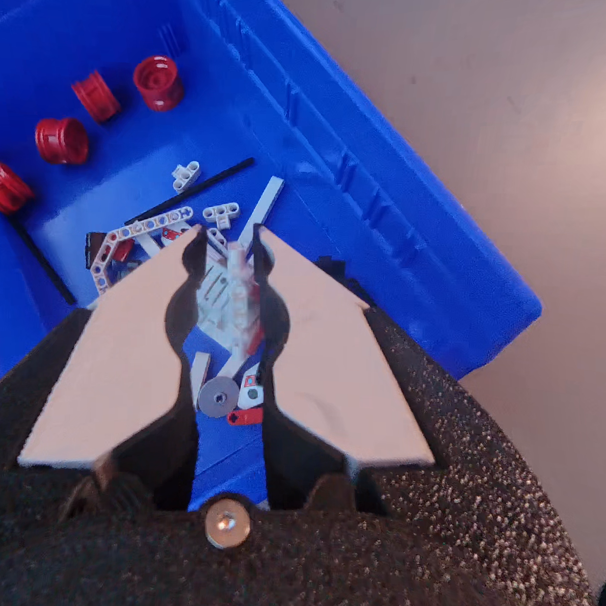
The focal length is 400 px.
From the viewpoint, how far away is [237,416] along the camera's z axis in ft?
0.72

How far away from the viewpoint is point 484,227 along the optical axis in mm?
253

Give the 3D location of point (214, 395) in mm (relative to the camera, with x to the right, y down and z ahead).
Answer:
(-51, 51, 217)

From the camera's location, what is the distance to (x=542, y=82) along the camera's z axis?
27.3cm

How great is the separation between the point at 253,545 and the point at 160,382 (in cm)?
3.4

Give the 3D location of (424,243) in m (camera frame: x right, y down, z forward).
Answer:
(0.047, -0.025, 0.168)

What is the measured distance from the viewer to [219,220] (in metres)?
0.24

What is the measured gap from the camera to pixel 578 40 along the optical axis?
0.916 ft

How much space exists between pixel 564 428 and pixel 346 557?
0.722 ft

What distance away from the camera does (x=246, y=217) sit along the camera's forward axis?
250 millimetres

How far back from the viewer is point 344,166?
186 millimetres

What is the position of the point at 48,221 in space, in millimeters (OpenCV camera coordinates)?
(-178, -57, 246)

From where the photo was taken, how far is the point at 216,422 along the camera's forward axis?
0.22 m

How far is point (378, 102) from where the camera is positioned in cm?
26.8

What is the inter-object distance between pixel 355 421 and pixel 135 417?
0.128ft

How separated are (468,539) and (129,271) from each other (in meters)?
0.23

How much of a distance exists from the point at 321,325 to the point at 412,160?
8.6 centimetres
